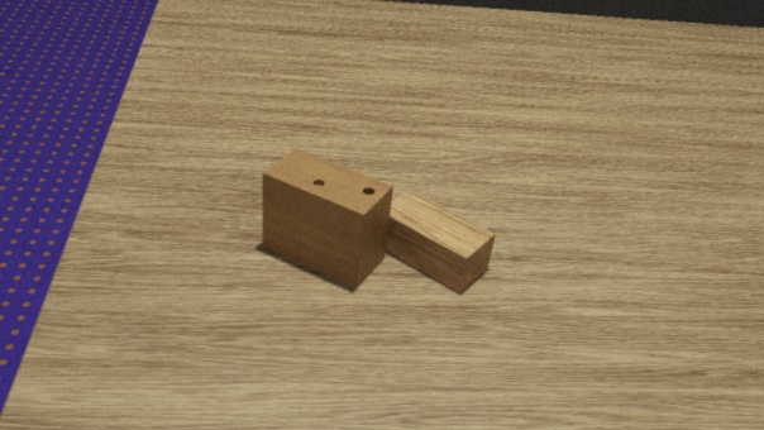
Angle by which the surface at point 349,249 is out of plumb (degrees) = 0
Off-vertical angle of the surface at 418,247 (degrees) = 0
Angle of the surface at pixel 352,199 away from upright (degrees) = 90
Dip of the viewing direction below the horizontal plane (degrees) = 37
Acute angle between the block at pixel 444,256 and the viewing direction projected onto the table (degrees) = 56
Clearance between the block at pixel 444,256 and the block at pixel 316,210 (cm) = 0.7
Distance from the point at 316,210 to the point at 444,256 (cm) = 10.3
